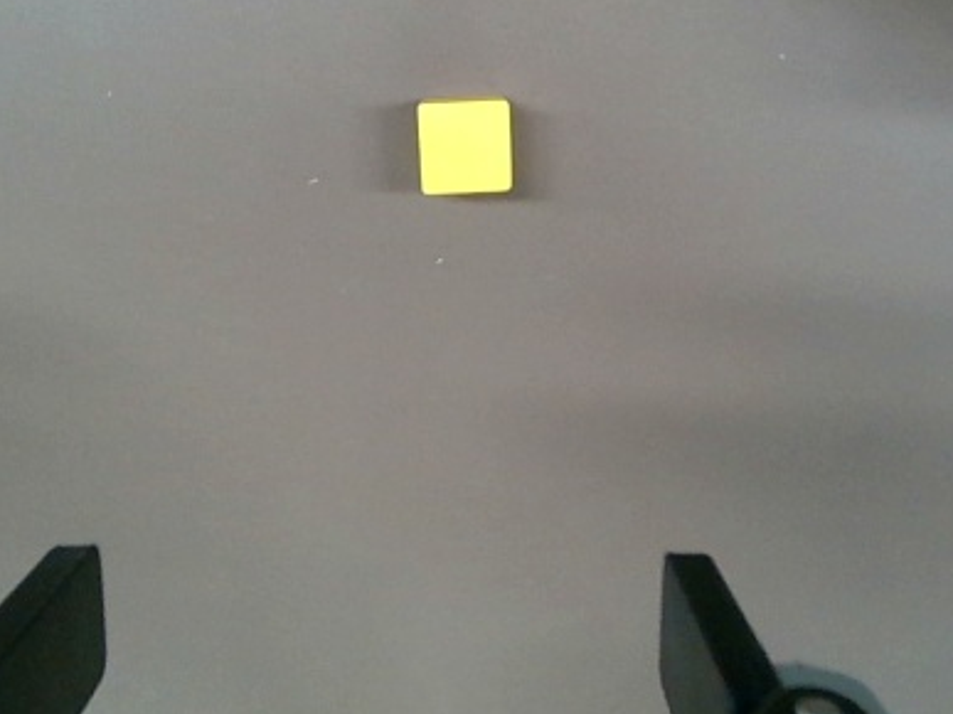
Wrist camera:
- Is the gripper's aim off the block by no more than 0.04 m? Answer yes or no.
- no
- gripper pushed 0.8 m where it points... still short of the block? Answer yes or no.
- no
